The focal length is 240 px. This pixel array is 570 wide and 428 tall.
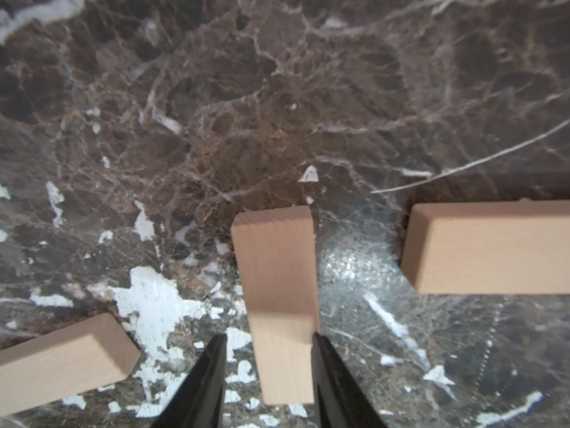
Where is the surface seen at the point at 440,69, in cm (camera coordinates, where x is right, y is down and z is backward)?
(4.9, -4.3, -8.0)

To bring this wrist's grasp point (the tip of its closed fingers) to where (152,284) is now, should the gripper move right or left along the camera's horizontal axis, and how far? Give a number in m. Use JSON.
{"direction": "left", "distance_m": 0.056}

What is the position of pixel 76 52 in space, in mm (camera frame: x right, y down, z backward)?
(-70, -50, -75)

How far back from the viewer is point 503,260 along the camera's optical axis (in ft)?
0.292

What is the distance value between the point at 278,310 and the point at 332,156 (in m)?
0.058

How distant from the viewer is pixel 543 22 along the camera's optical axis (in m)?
0.076

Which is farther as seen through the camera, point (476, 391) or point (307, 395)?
point (476, 391)

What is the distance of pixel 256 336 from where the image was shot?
9.8cm

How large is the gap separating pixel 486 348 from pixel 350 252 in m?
0.086

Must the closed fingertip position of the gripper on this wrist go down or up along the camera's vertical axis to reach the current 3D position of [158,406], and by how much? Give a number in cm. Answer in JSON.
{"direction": "down", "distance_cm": 5.7}

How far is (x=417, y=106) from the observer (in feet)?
0.274

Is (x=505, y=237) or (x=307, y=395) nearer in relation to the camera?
(x=505, y=237)

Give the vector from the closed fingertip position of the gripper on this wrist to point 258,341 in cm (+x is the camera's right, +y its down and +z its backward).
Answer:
(-0.5, -0.1, -0.4)

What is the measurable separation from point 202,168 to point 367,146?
61mm

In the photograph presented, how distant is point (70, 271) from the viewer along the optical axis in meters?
0.104

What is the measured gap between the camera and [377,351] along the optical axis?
12.1 cm

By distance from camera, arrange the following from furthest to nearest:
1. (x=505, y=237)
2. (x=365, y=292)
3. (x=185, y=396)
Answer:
(x=365, y=292) > (x=505, y=237) > (x=185, y=396)

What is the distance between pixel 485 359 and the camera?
124 mm

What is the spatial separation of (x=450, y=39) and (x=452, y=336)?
0.379ft

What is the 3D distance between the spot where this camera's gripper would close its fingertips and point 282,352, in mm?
8

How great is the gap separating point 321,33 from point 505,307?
13.2 centimetres

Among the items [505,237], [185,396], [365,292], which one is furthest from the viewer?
[365,292]

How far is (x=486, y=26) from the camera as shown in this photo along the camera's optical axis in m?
0.076

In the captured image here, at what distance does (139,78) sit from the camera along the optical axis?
78mm

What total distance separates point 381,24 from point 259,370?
0.128m

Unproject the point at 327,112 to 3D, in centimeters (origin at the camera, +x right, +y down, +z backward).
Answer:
(1.4, -3.3, -8.3)
